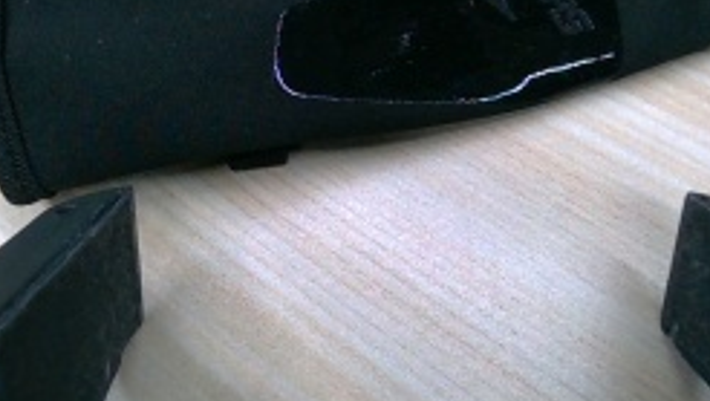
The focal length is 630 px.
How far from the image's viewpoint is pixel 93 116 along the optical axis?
0.102m

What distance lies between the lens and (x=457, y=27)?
4.57 inches

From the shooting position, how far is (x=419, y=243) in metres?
0.108

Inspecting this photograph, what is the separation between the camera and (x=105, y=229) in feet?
0.249

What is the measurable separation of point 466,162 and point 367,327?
0.117ft

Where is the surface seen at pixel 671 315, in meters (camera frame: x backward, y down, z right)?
(-0.100, 0.018, 0.049)

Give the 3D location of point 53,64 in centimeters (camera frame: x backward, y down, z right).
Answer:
(-10.3, -2.3, -5.1)

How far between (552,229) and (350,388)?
0.044 m

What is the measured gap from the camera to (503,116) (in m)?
0.120

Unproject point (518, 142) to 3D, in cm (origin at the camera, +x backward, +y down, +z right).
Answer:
(-11.8, -1.1, 3.0)

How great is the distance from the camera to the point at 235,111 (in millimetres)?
105

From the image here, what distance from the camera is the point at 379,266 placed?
10.7 centimetres

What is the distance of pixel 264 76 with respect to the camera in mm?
106

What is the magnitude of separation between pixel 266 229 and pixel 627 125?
71mm

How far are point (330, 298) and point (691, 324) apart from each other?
0.171 feet

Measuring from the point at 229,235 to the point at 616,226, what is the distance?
0.067 metres

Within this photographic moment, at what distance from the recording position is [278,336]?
10.1 cm
